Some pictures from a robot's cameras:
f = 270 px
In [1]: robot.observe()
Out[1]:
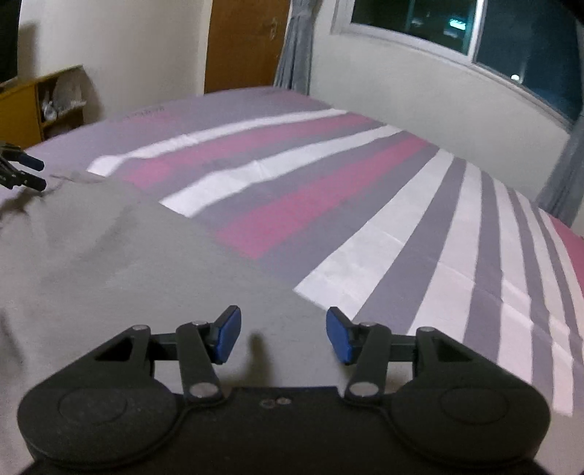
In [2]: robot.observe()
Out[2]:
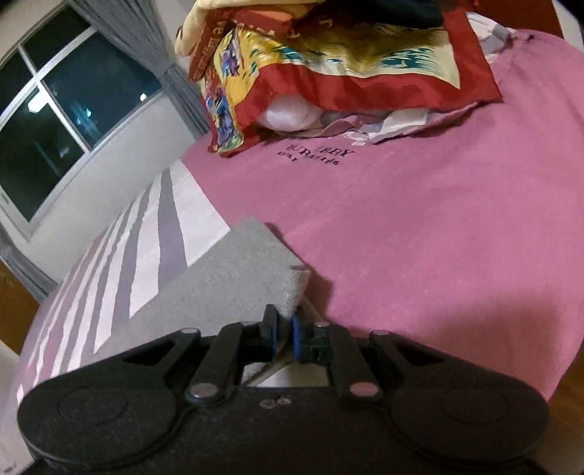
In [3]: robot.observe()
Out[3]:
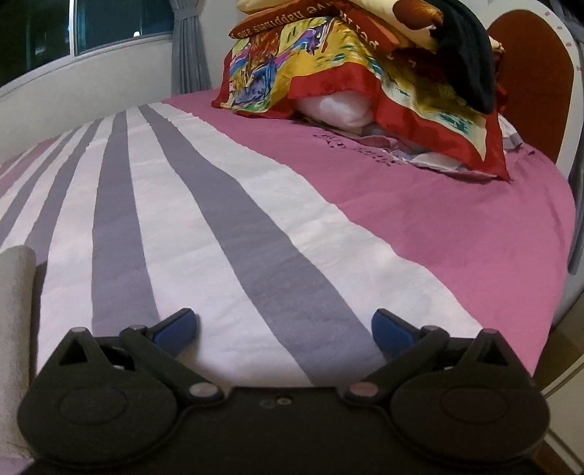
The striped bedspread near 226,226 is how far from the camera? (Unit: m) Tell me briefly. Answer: 0.2 meters from the camera.
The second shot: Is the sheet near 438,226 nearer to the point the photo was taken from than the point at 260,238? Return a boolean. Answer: true
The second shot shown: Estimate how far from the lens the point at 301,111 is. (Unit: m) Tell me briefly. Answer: I'd say 0.4 meters.
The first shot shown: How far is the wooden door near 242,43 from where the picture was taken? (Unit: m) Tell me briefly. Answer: Depth: 1.7 meters.
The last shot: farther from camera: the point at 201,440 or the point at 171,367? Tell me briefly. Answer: The more distant is the point at 171,367.
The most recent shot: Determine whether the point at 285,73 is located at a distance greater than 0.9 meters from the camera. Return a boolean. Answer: false
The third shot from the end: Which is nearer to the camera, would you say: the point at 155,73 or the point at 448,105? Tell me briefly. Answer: The point at 448,105, I think.
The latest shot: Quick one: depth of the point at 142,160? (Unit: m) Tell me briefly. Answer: It's 0.3 meters away.
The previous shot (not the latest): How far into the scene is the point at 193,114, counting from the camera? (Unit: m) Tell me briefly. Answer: 1.6 meters or so.
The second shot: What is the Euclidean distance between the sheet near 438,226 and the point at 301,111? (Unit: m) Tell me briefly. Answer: Roughly 0.3 meters.
